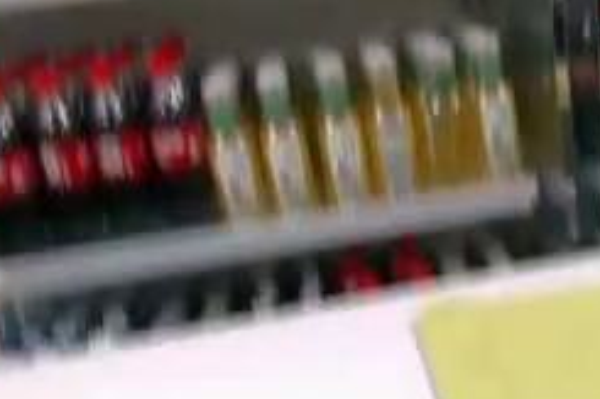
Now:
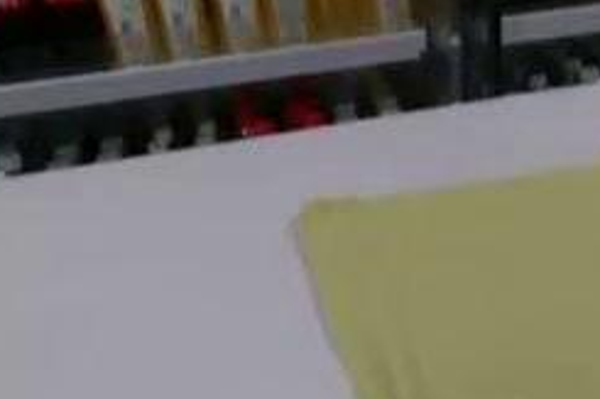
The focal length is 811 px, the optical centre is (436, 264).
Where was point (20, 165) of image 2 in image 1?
[127, 323]
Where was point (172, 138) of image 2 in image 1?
[277, 293]
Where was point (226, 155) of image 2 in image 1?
[333, 308]
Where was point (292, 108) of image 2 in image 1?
[398, 261]
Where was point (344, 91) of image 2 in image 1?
[451, 245]
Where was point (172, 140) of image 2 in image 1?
[278, 296]
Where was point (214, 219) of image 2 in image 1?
[327, 393]
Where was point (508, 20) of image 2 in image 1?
out of view
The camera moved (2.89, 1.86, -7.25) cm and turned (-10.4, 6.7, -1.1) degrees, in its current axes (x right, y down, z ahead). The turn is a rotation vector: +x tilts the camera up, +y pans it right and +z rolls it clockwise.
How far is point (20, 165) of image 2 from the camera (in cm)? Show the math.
Match in image 1: (127, 323)
Lens distortion: small
Corrected for the turn = (127, 323) rotated by (10.4, -6.7, 1.1) degrees = (11, 167)
Shift in x = 11 − 20 = -9 px, too small to triangulate
Depth by eye ≈ 118.1 cm
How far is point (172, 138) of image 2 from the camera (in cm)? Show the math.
Match in image 1: (277, 293)
Lens distortion: small
Corrected for the turn = (277, 293) rotated by (10.4, -6.7, 1.1) degrees = (174, 139)
Shift in x = 174 − 172 = 2 px, too small to triangulate
Depth by eye ≈ 126.5 cm
